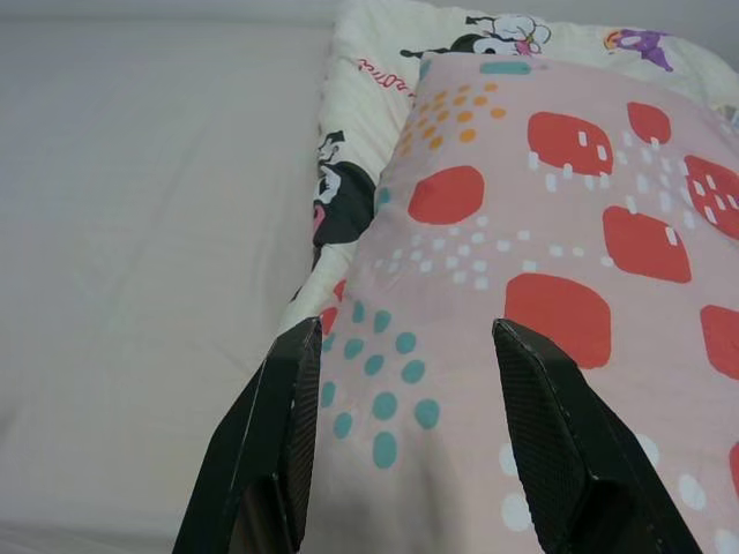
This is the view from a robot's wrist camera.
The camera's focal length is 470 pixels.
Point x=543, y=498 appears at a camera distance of 0.084 m.
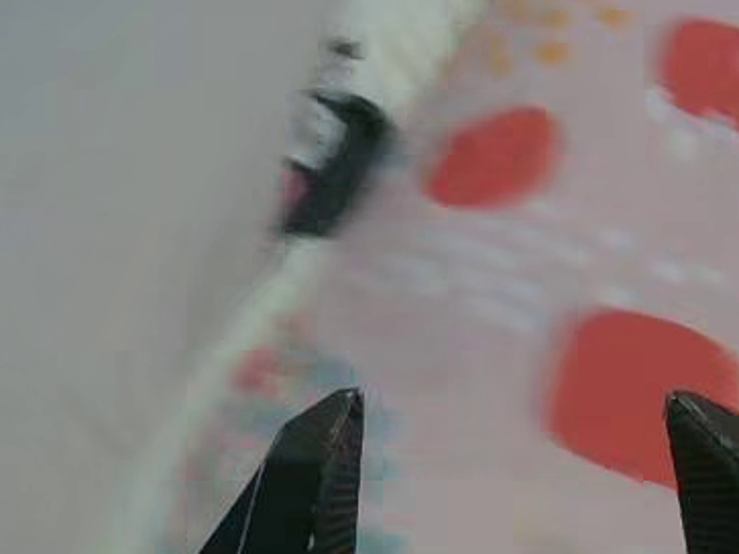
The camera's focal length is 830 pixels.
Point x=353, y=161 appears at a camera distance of 0.455 m.
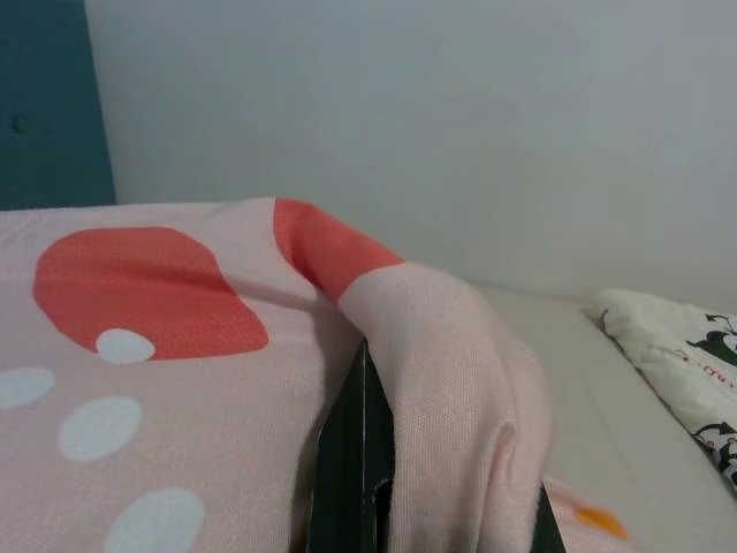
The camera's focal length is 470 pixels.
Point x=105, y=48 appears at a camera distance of 0.785 m.
